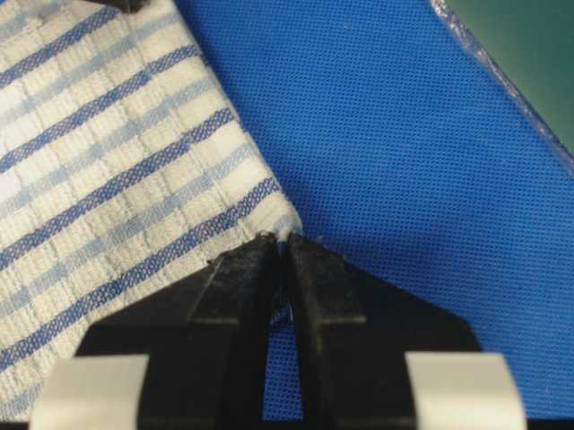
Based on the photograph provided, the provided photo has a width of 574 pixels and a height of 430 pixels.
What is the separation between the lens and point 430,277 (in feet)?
0.512

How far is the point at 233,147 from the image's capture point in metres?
0.169

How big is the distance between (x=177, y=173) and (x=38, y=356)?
66mm

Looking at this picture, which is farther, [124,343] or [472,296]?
[472,296]

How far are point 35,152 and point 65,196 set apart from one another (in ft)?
0.054

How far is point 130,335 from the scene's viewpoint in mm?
79

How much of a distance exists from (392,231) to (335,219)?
0.051ft

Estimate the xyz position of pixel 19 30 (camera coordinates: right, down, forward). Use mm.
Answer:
(-80, -58, 175)

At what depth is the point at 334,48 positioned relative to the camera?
6.49 inches

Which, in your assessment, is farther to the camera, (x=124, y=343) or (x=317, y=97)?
(x=317, y=97)

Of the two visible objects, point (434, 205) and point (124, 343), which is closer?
point (124, 343)

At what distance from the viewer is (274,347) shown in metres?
0.167

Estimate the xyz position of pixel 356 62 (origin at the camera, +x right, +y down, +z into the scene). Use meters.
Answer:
(0.021, -0.045, 0.164)

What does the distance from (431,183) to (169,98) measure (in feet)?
0.260

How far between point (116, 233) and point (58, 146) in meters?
0.031

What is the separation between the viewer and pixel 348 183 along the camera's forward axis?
158 mm

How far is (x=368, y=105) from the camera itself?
6.36 inches

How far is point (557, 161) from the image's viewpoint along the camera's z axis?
0.156 m

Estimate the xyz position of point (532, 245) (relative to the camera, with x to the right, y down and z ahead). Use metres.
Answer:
(0.065, 0.006, 0.152)

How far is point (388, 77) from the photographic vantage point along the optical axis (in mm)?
163

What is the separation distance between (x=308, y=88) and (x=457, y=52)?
0.043 meters
